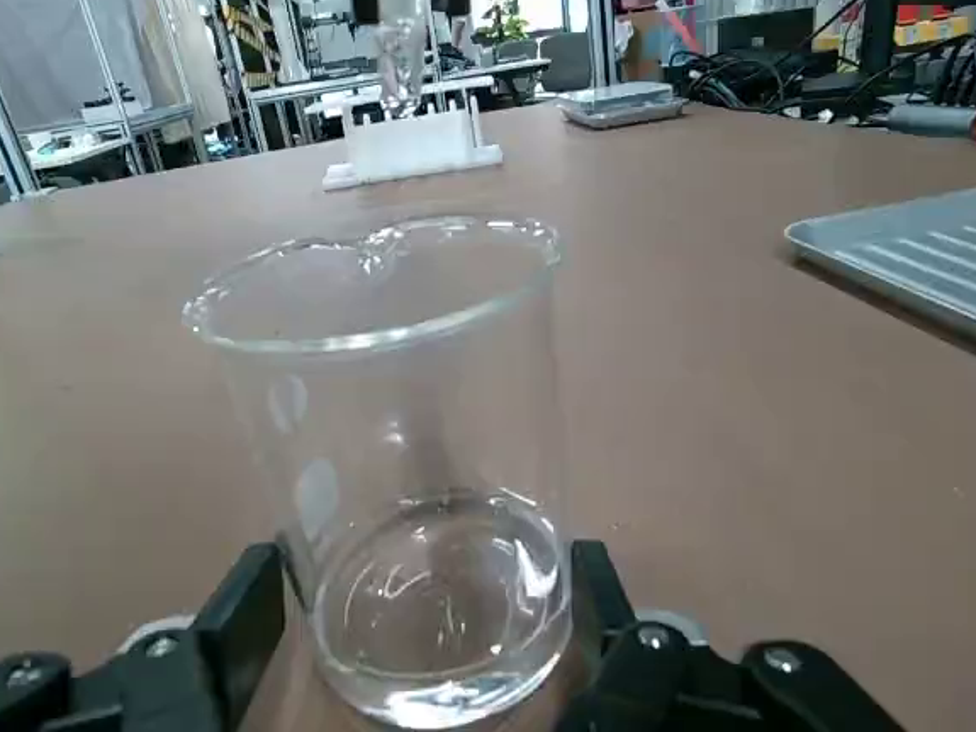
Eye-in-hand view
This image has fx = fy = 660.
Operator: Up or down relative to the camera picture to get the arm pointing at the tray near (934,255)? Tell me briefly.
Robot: Nudge it up.
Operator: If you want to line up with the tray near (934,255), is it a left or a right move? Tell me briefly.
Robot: I'd say right.
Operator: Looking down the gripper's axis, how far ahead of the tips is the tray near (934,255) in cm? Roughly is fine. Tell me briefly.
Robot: 19 cm along the approach axis.
